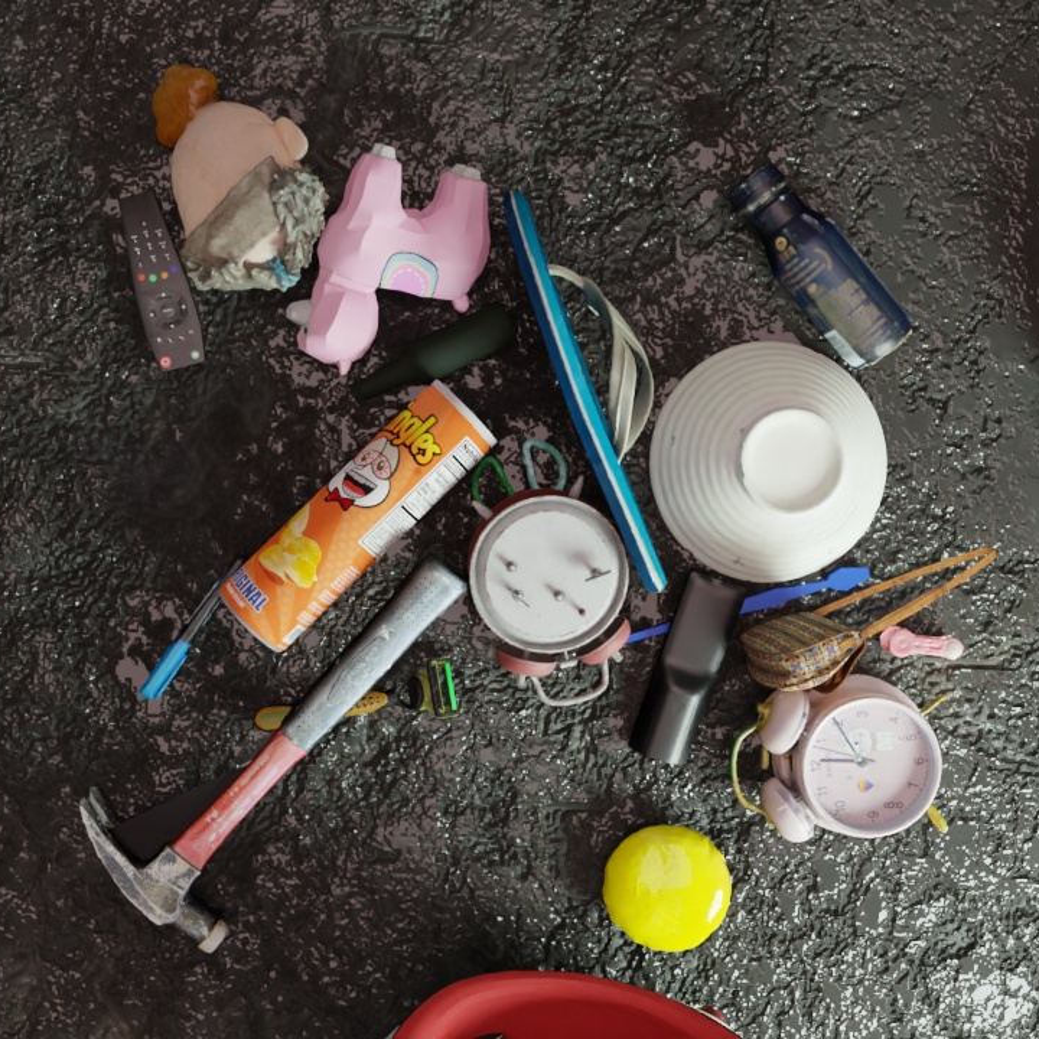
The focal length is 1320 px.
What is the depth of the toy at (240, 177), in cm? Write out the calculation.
Edge pixels: (198, 67), (243, 291)
Physical size across the line of sight ≈ 15.6 cm
Size in pixels = sqrt((243 - 198)^2 + (291 - 67)^2) = 228 px
Depth = focal length * physical size / size in pixels = 1320 * 15.6 / 228 = 90.3 cm
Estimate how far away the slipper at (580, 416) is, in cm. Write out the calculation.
Edge pixels: (507, 193), (654, 593)
Physical size across the line of sight ≈ 29.2 cm
Size in pixels = sqrt((654 - 507)^2 + (593 - 193)^2) = 426 px
Depth = focal length * physical size / size in pixels = 1320 * 29.2 / 426 = 90.5 cm
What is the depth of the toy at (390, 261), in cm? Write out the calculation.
Edge pixels: (439, 177), (347, 372)
Physical size across the line of sight ≈ 14.9 cm
Size in pixels = sqrt((439 - 347)^2 + (372 - 177)^2) = 216 px
Depth = focal length * physical size / size in pixels = 1320 * 14.9 / 216 = 91.1 cm
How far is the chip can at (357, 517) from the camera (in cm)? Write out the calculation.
Edge pixels: (243, 626), (467, 407)
Physical size across the line of sight ≈ 21.9 cm
Size in pixels = sqrt((467 - 243)^2 + (626 - 407)^2) = 313 px
Depth = focal length * physical size / size in pixels = 1320 * 21.9 / 313 = 92.4 cm
